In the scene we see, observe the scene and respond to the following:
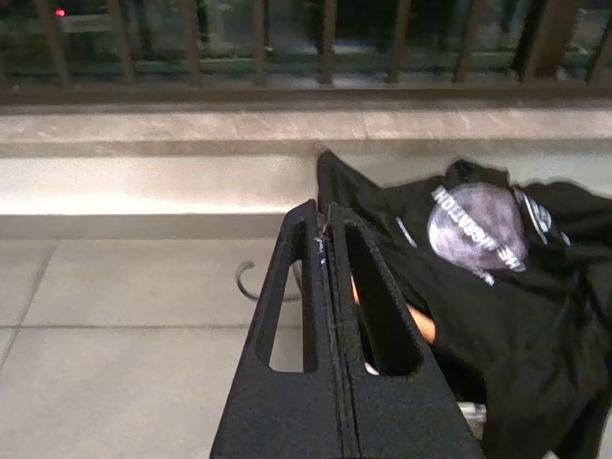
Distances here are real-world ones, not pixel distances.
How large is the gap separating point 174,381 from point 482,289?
1.791 feet

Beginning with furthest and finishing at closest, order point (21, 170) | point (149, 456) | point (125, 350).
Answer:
1. point (21, 170)
2. point (125, 350)
3. point (149, 456)

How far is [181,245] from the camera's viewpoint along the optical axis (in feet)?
3.62

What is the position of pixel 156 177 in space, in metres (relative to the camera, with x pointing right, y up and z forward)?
(-0.304, 0.106, 1.029)

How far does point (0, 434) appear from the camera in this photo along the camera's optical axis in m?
0.81

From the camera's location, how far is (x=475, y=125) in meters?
0.98

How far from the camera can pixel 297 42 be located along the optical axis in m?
0.96

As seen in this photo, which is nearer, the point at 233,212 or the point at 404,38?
the point at 404,38

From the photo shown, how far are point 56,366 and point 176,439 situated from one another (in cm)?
27.5

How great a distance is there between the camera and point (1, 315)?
0.97 m

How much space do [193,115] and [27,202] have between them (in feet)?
1.36

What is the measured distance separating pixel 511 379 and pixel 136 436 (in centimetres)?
59.1

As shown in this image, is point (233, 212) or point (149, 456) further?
point (233, 212)

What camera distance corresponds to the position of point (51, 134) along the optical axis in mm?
945

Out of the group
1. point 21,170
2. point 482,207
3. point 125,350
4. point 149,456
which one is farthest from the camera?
point 21,170

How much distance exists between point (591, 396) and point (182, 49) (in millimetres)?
839

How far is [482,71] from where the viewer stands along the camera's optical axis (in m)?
1.02

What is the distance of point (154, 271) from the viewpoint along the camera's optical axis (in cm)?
105.3

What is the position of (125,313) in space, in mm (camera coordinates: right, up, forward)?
(-354, -163, 980)

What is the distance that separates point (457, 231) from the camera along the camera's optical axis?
2.328 feet

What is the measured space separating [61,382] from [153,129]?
1.601ft

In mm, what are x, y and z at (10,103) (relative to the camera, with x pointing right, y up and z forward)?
(-575, 245, 968)

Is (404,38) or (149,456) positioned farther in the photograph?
(404,38)
